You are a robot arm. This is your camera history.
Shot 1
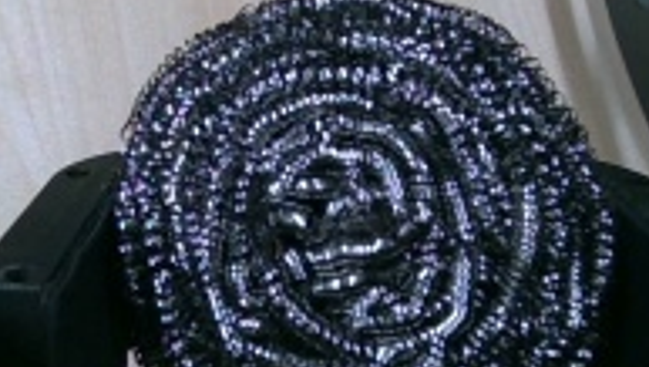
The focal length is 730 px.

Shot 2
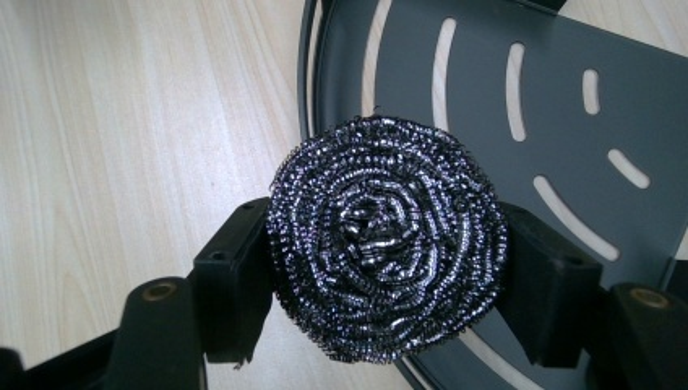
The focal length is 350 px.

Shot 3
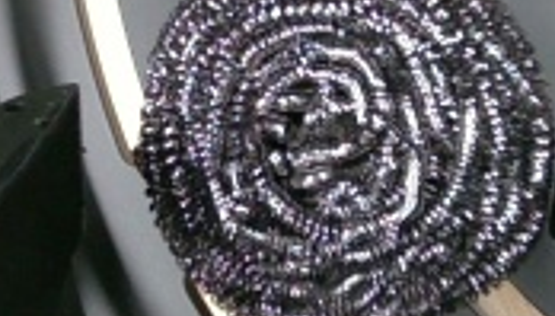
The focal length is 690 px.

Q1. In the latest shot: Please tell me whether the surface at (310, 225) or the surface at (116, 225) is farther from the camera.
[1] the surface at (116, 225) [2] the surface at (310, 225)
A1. [1]

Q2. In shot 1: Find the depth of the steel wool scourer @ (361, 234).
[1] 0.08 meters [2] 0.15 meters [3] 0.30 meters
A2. [1]

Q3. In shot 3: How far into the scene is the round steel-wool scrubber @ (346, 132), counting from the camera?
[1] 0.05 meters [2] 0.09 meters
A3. [2]

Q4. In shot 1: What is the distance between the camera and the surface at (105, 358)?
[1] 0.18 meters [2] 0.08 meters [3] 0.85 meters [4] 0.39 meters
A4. [2]

